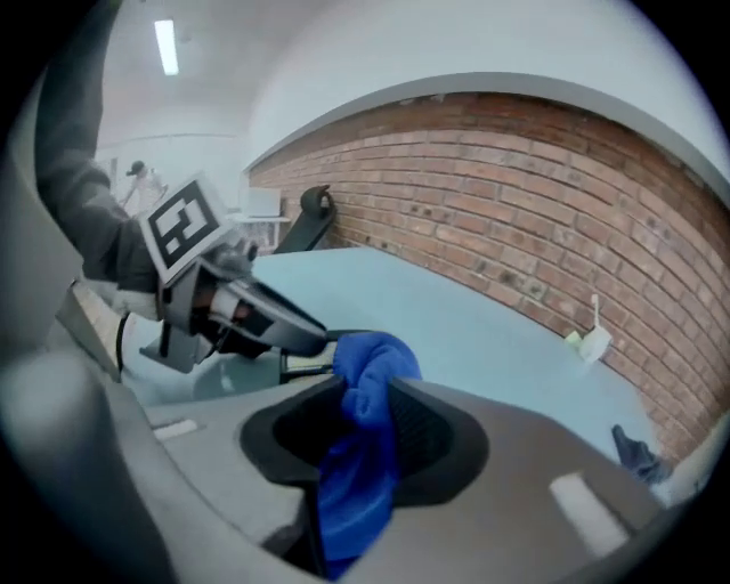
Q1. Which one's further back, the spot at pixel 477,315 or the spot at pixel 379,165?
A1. That's the spot at pixel 379,165.

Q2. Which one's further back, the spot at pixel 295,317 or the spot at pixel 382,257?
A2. That's the spot at pixel 382,257.

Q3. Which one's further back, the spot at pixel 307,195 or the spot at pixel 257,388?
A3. That's the spot at pixel 307,195.

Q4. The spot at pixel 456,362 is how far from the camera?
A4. The spot at pixel 456,362 sits about 0.248 meters away.

